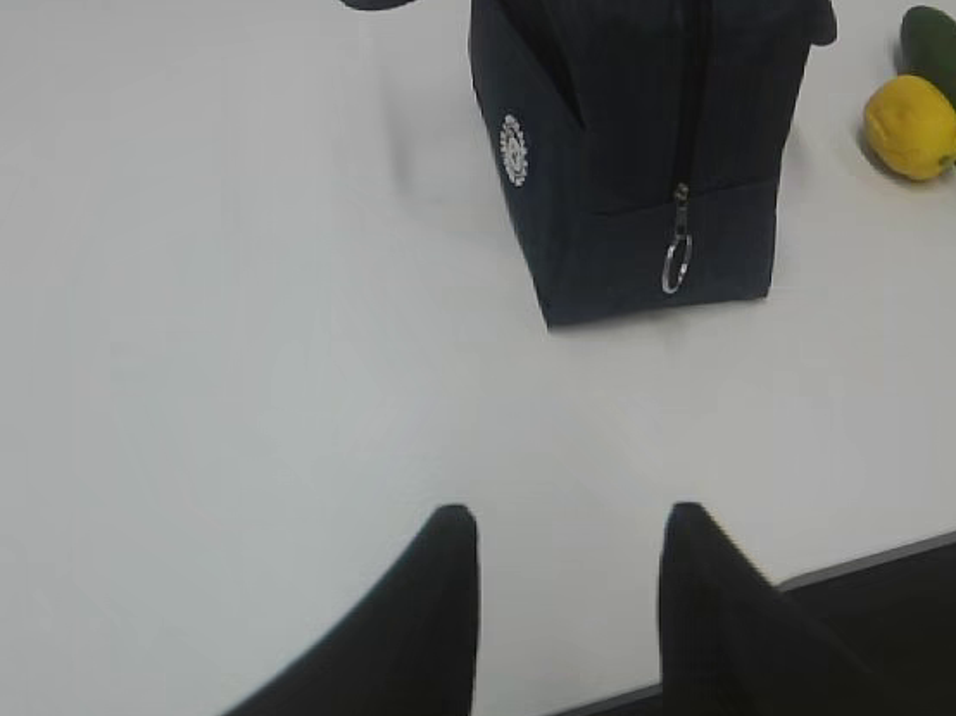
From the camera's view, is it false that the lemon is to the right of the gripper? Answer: no
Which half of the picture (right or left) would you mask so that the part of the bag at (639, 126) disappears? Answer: right
